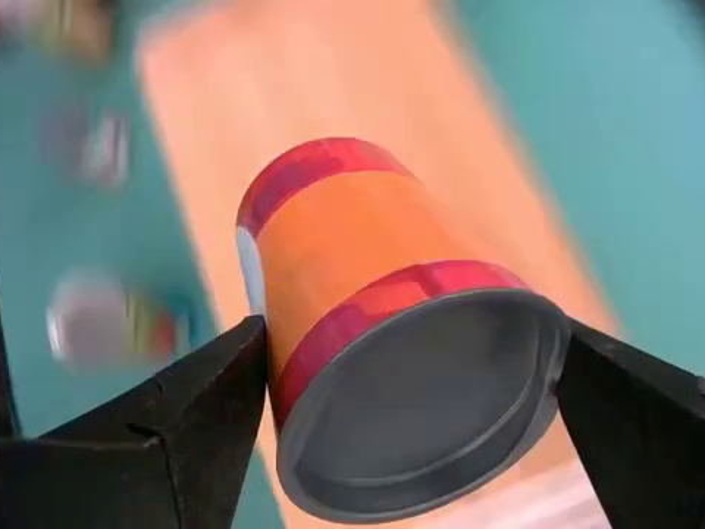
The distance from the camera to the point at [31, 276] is 50.4 cm.
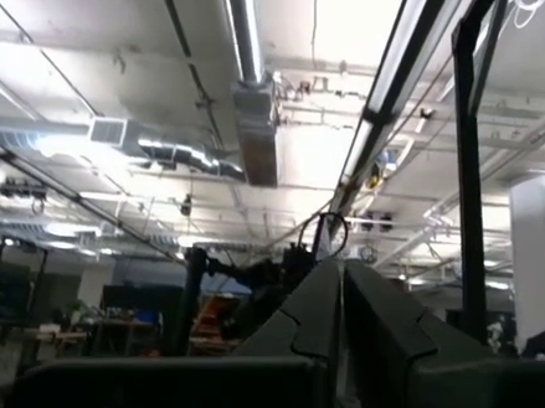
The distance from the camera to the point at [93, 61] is 312.6 cm.
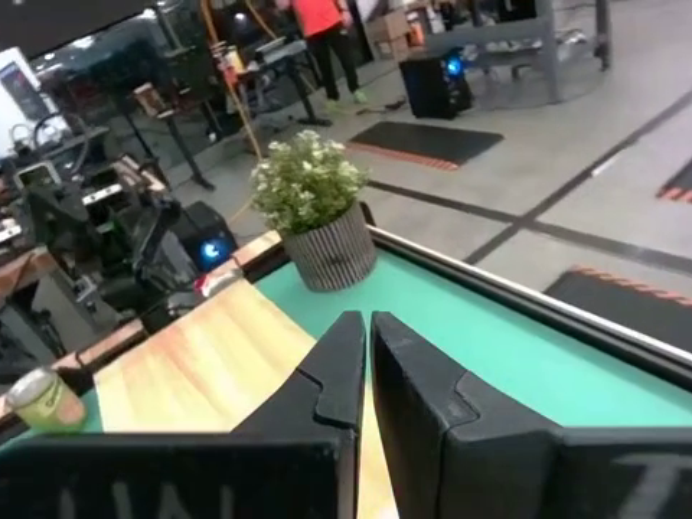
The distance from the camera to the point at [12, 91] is 241.0 cm.
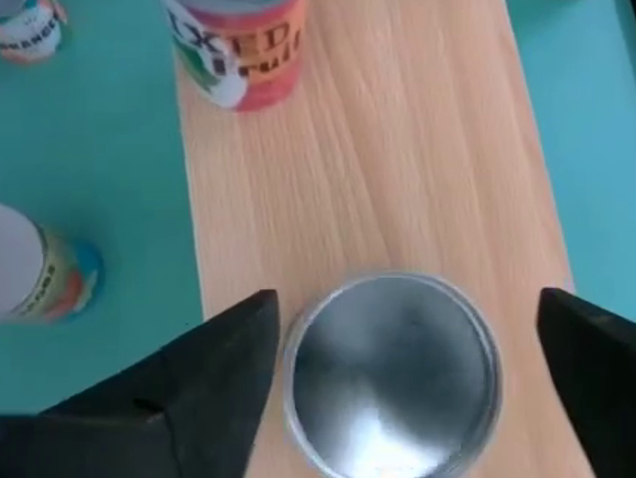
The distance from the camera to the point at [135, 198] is 39.2 cm.
